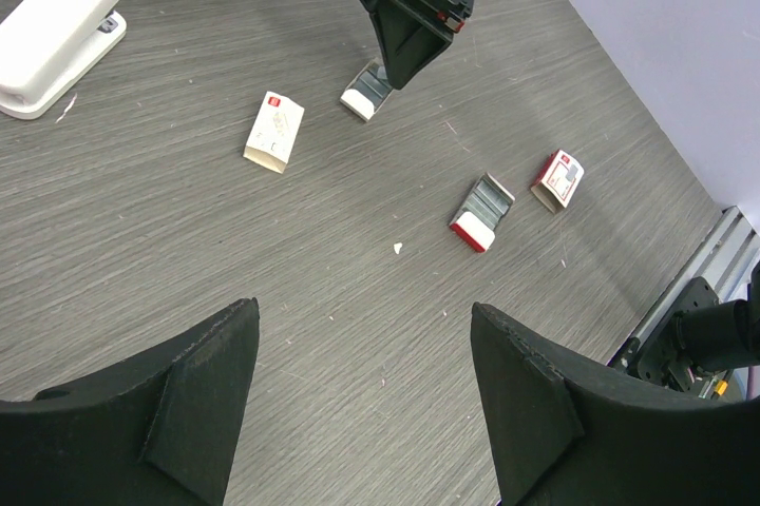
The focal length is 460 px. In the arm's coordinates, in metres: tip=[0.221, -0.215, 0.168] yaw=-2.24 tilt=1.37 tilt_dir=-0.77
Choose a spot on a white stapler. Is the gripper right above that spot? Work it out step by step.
White stapler: pixel (56, 36)
Where the gripper would land: (256, 390)
Offset right in the picture ~ -0.147 m
Offset up in the picture ~ 0.176 m
Picture right, in the arm's axes = (cos(yaw), sin(yaw)) = (cos(-2.24), sin(-2.24)) = (-0.620, -0.784)
Picture up, in the arm's axes = (-sin(yaw), cos(yaw)) = (0.784, -0.620)
Move = offset right * picture right + offset up * picture up = -0.147 * (-0.620, -0.784) + 0.176 * (0.784, -0.620) = (0.229, 0.006) m
Goal = tip + move = (0.221, -0.215) + (0.229, 0.006) = (0.450, -0.209) m
Distance to move = sqrt(0.229**2 + 0.006**2) = 0.229 m
Lined up (within 0.02 m)? 0.229 >= 0.02, so no
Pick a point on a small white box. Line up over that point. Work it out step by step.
Small white box: pixel (273, 132)
Where the gripper would land: (256, 390)
Offset right in the picture ~ -0.014 m, after correcting for the viewing angle (in raw pixels, the point is right of the landing spot)
Offset up in the picture ~ 0.174 m
Picture right, in the arm's axes = (cos(yaw), sin(yaw)) = (cos(-2.24), sin(-2.24)) = (-0.620, -0.784)
Picture up, in the arm's axes = (-sin(yaw), cos(yaw)) = (0.784, -0.620)
Move = offset right * picture right + offset up * picture up = -0.014 * (-0.620, -0.784) + 0.174 * (0.784, -0.620) = (0.145, -0.097) m
Goal = tip + move = (0.221, -0.215) + (0.145, -0.097) = (0.366, -0.312) m
Distance to move = sqrt(0.145**2 + (-0.097)**2) = 0.174 m
Lined up to begin with (within 0.02 m)? 0.174 >= 0.02, so no
